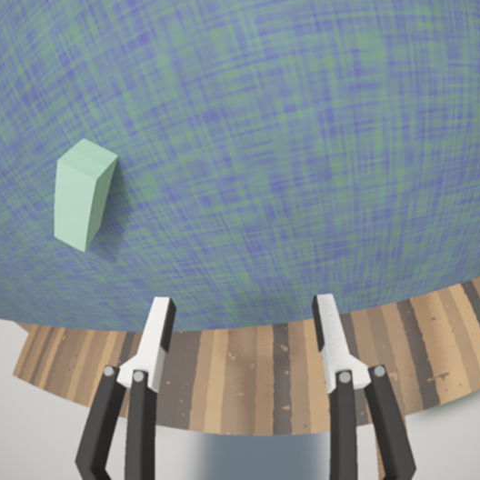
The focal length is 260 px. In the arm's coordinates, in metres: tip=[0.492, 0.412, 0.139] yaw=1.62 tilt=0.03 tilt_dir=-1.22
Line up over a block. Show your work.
Block: pixel (82, 192)
Spot straight below the gripper: (249, 199)
Offset right in the image ≈ -0.108 m
Offset up in the image ≈ 0.035 m
Image right, in the arm's axes = (cos(yaw), sin(yaw)) = (cos(1.62), sin(1.62)) = (-0.049, 0.999)
Image up, in the arm's axes = (-sin(yaw), cos(yaw)) = (-0.999, -0.049)
Move = offset right × image right + offset up × image up = -0.108 × (-0.049, 0.999) + 0.035 × (-0.999, -0.049) = (-0.030, -0.110) m
New position = tip + move = (0.492, 0.412) + (-0.030, -0.110) = (0.462, 0.302) m
Distance to move = √((-0.030)² + (-0.110)²) = 0.114 m
Lined up before the move (within 0.02 m)? 0.114 ≥ 0.02, so no
